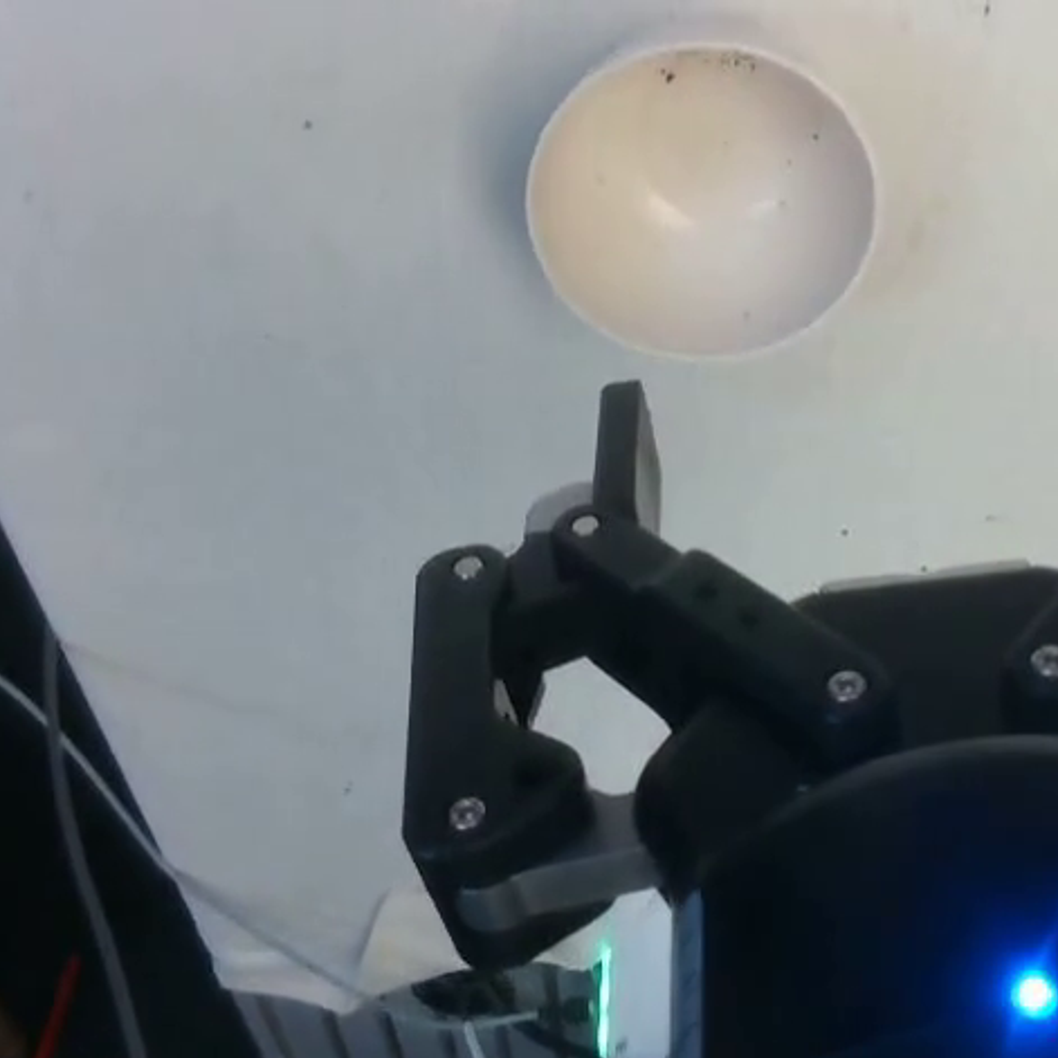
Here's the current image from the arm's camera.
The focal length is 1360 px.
- gripper opening for the bowl near (701, 196): 4.6 inches
- measured depth of the bowl near (701, 196): 19.8 inches
